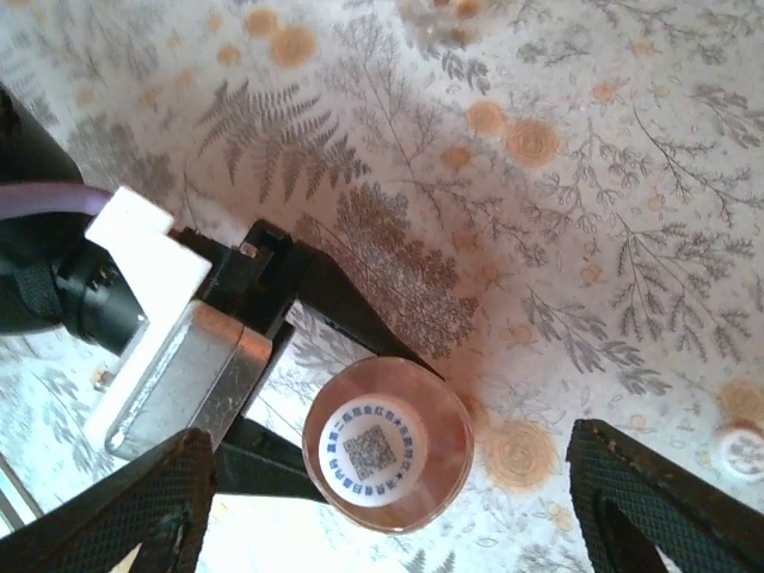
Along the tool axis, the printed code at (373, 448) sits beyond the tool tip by 0.9 in.
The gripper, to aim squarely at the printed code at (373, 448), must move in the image down.
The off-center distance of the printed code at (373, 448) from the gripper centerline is 0.2 in left.
